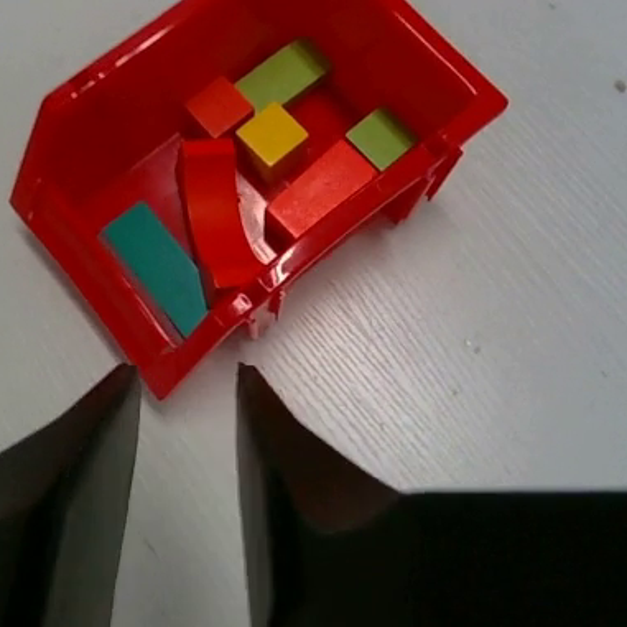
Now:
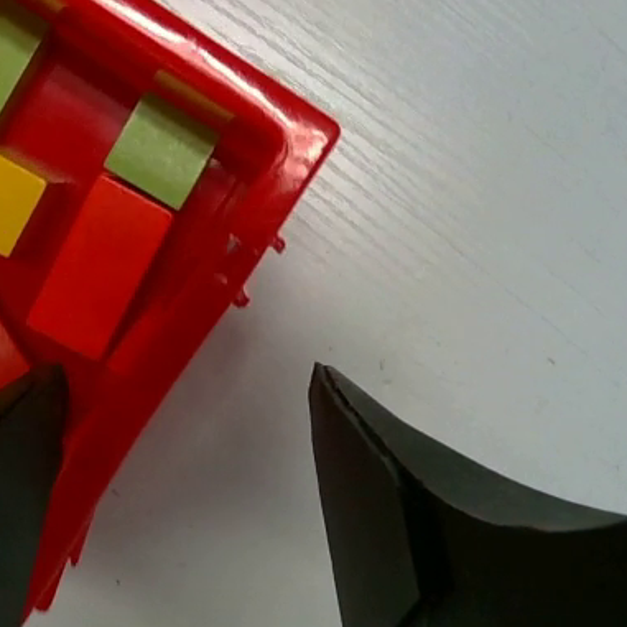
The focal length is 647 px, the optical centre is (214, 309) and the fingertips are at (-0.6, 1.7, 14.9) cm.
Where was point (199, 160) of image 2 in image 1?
[403, 148]
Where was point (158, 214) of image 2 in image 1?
[368, 169]
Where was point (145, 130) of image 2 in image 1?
[375, 123]
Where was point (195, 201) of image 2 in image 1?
[391, 170]
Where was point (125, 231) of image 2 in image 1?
[346, 168]
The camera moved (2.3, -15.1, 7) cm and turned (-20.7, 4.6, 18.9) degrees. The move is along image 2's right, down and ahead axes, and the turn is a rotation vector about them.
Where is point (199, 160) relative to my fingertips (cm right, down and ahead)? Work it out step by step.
Match in image 1: (403, 148)
Lens distortion: small
With the camera's turn undone = (403, 148) rotated by (20.7, -4.6, -18.9) degrees = (264, -186)
Shift in y = -186 − 160 = -346 px
Pixels from centre = -186 − 309 = -495 px
Depth = (focal length × move down − pixels from centre × move ahead) ÷ shift = (647 × (-15.1) − (-495) × 7) ÷ (-346) = (-9769.7 − (-3465)) ÷ (-346) = -6304.7 ÷ (-346) = 18.2 cm
Right of the camera = (x − centre x) × depth ÷ focal length = (199 − 214) × 18.2 ÷ 647 = -0.4 cm
Down from the camera = (y − centre y) × depth ÷ focal length = (160 − 309) × 18.2 ÷ 647 = -4.2 cm
Offset = (right, down, depth) − fingertips = (-0.4, -4.2, 18.2) − (-0.6, 1.7, 14.9) = (0.2, -5.9, 3.3) cm
Would closing now pinch that exact spot? no
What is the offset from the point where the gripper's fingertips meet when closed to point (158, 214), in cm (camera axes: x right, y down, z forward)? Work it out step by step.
Match in image 1: (368, 169)
Lens distortion: small
With the camera's turn undone = (368, 169) rotated by (20.7, -4.6, -18.9) degrees = (232, -145)
Shift in y = -145 − 214 = -359 px
Pixels from centre = -145 − 309 = -454 px
Depth = (focal length × move down − pixels from centre × move ahead) ÷ shift = (647 × (-15.1) − (-454) × 7) ÷ (-359) = (-9769.7 − (-3178)) ÷ (-359) = -6591.7 ÷ (-359) = 18.4 cm
Right of the camera = (x − centre x) × depth ÷ focal length = (158 − 214) × 18.4 ÷ 647 = -1.6 cm
Down from the camera = (y − centre y) × depth ÷ focal length = (214 − 309) × 18.4 ÷ 647 = -2.7 cm
Offset = (right, down, depth) − fingertips = (-1.6, -2.7, 18.4) − (-0.6, 1.7, 14.9) = (-1.0, -4.4, 3.5) cm
Would closing now pinch that exact spot? no
